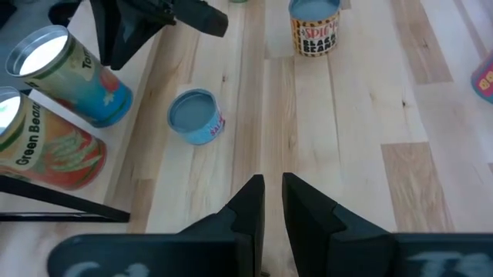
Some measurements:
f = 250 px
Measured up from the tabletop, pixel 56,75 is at 5.0 in.
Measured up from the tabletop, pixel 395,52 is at 0.0 in.
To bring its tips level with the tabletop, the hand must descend 6.4 in.
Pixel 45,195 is 4.3 in above the tabletop.
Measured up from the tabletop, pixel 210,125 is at 0.9 in.
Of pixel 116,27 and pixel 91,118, pixel 116,27 is higher.
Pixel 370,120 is 0.0 in above the tabletop.
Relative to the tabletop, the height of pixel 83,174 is 2.5 in.
